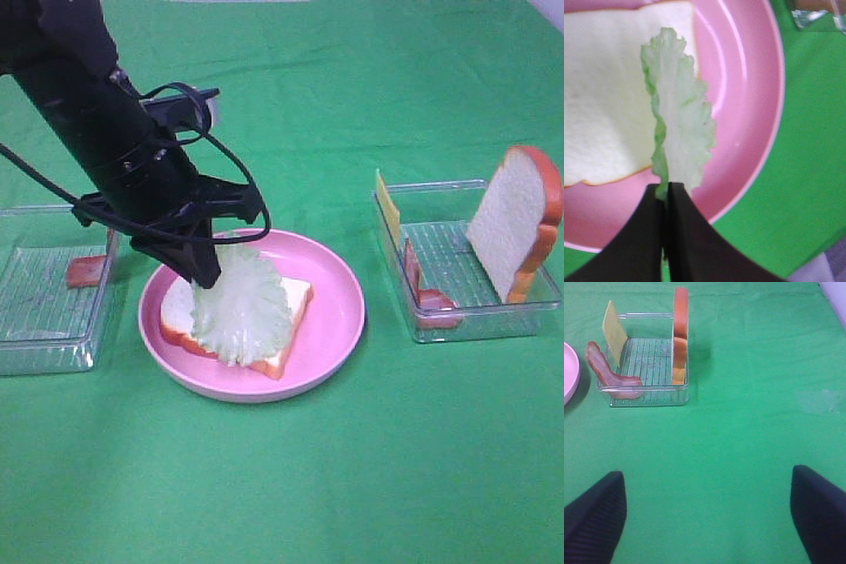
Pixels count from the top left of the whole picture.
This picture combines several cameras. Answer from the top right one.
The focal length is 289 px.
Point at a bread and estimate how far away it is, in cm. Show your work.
Location: (570, 105)
Edges: (581, 12), (600, 184)
Size in the image = sqrt((600 - 581)**2 + (184 - 12)**2) = 173 px
Physical size ~ 10.0 cm
Distance from the camera = focal length * physical size / size in the image = 289 * 10.0 / 173 = 16.7 cm
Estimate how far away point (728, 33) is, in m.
0.211
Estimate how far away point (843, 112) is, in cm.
28.3
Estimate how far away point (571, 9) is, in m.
0.173
